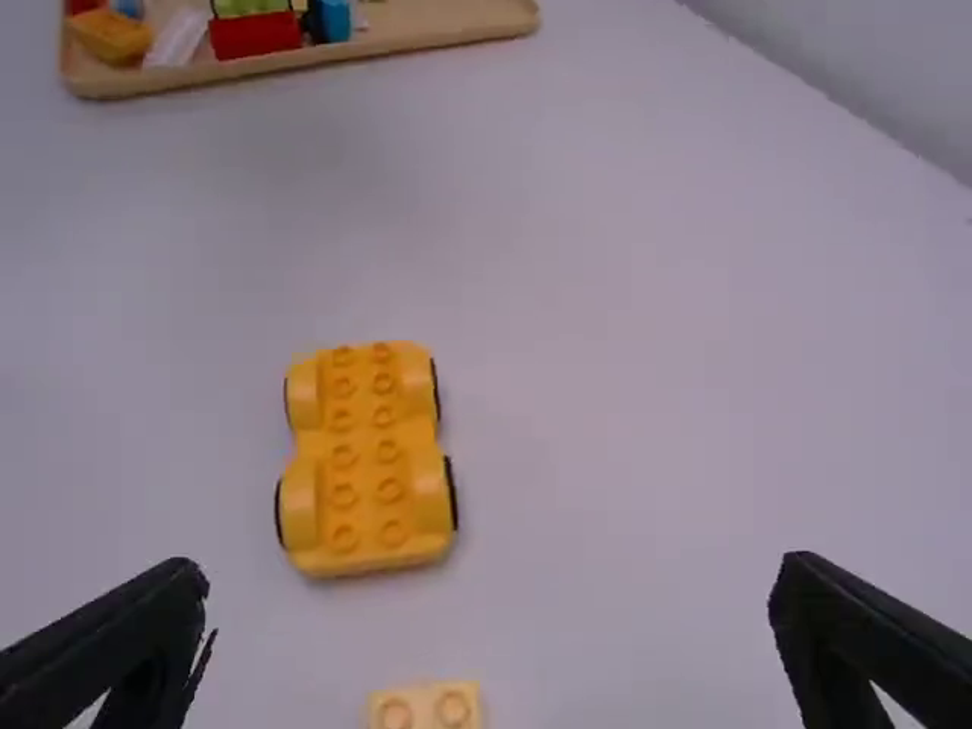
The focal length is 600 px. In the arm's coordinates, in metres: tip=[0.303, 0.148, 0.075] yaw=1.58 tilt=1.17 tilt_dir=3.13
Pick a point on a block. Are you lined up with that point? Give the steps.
Block: pixel (427, 706)
Going straight down, the gripper lands at: (479, 720)
Offset right in the image ≈ -0.015 m
Offset up in the image ≈ 0.004 m
Image right, in the arm's axes = (cos(yaw), sin(yaw)) = (cos(1.58), sin(1.58)) = (-0.009, 1.000)
Image up, in the arm's axes = (-sin(yaw), cos(yaw)) = (-1.000, -0.009)
Move = offset right × image right + offset up × image up = -0.015 × (-0.009, 1.000) + 0.004 × (-1.000, -0.009) = (-0.004, -0.015) m
Goal = tip + move = (0.303, 0.148) + (-0.004, -0.015) = (0.299, 0.133) m
Distance to move = √((-0.004)² + (-0.015)²) = 0.016 m
Lined up (within 0.02 m)? 0.016 < 0.02, so yes
